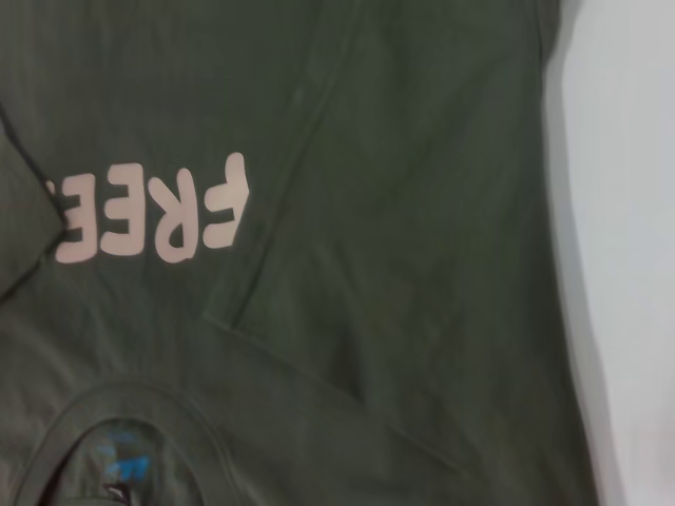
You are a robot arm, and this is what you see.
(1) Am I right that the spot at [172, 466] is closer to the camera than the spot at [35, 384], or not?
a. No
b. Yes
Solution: b. Yes
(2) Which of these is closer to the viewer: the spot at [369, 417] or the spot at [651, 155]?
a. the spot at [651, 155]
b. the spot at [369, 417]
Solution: a. the spot at [651, 155]
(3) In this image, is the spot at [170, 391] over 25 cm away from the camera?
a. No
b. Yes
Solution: b. Yes
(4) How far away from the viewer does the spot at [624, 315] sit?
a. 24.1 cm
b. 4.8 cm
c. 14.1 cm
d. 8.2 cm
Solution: a. 24.1 cm
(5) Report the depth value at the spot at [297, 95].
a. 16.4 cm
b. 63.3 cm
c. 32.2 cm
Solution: c. 32.2 cm
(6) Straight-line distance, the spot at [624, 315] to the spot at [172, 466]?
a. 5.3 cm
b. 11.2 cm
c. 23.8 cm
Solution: c. 23.8 cm
